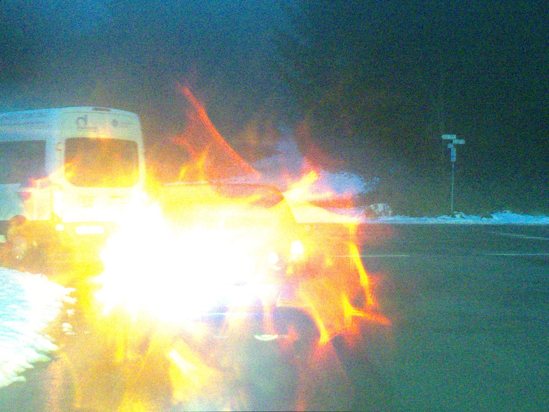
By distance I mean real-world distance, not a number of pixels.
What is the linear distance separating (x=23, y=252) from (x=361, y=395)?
12.2 m

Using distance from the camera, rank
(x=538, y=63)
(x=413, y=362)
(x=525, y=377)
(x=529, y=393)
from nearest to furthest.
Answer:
1. (x=529, y=393)
2. (x=525, y=377)
3. (x=413, y=362)
4. (x=538, y=63)

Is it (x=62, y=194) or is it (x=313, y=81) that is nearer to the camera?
(x=62, y=194)

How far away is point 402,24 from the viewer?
51.8 metres

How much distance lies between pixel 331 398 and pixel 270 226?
1.65m

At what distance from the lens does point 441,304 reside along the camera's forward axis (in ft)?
48.0

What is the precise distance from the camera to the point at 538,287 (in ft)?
55.7

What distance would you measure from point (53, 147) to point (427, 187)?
23.8m

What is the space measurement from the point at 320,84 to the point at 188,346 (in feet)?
155

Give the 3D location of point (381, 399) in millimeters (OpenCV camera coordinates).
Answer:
(763, 1365, 8382)

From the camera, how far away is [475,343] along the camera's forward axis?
11.3 metres

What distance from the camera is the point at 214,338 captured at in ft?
31.0

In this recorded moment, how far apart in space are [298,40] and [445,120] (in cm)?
1036

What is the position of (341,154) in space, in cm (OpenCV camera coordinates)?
(312, -237, 5441)

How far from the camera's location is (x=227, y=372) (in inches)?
372

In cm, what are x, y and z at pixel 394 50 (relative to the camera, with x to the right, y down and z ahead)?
(534, -685, 5217)

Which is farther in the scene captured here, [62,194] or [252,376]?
[62,194]

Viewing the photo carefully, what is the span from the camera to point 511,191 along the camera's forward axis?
1652 inches

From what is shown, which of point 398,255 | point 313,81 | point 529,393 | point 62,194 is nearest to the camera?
point 529,393

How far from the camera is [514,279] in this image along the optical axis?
17.8 metres

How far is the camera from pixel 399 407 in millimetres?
8178

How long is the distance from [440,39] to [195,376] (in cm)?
4545
